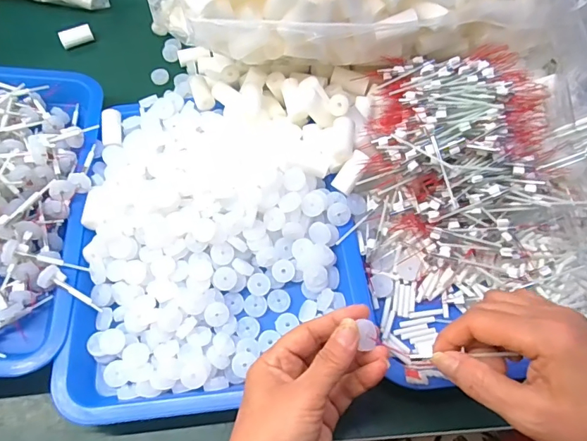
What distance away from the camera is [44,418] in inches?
14.13

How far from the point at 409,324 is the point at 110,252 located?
27.0cm

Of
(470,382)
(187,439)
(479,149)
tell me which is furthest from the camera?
(479,149)

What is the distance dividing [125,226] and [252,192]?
119 millimetres

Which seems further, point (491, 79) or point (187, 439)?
point (491, 79)

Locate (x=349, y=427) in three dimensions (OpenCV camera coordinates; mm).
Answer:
(45, 167, 356)

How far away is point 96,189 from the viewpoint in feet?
1.384

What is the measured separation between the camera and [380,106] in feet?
1.495

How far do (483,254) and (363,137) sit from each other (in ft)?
0.502

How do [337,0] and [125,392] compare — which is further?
[337,0]

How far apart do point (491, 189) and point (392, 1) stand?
0.190 metres

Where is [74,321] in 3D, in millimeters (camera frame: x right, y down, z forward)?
(-186, 86, 369)

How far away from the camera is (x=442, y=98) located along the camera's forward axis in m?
0.413

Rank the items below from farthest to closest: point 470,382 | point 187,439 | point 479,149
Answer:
point 479,149 > point 187,439 > point 470,382

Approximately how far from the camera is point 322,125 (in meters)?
0.443

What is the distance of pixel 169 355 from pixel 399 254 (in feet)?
0.736

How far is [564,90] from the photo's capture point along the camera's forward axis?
1.369 feet

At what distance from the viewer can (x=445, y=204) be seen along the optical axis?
39.8 centimetres

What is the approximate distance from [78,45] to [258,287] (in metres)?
0.431

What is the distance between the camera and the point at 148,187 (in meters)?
0.420

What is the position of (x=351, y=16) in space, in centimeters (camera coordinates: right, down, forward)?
(5.3, -18.4, 41.2)

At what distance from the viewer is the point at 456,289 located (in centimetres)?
40.6
